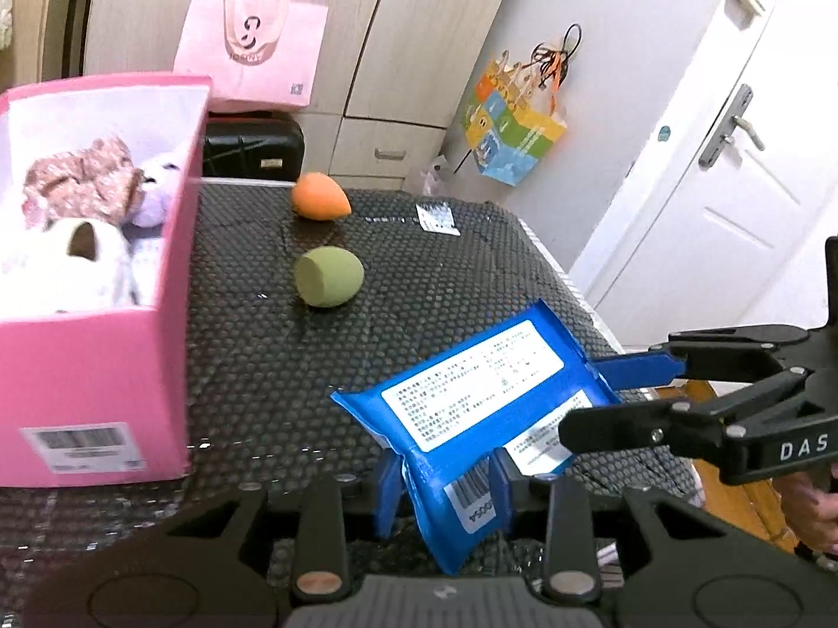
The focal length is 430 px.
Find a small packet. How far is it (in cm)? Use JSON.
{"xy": [506, 387], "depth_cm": 19.2}
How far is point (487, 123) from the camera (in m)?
0.887
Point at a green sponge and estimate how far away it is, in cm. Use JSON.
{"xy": [329, 272], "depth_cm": 26.0}
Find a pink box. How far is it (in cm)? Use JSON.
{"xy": [104, 372], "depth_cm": 10.5}
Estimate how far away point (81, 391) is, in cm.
10.4
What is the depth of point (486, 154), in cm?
88.6
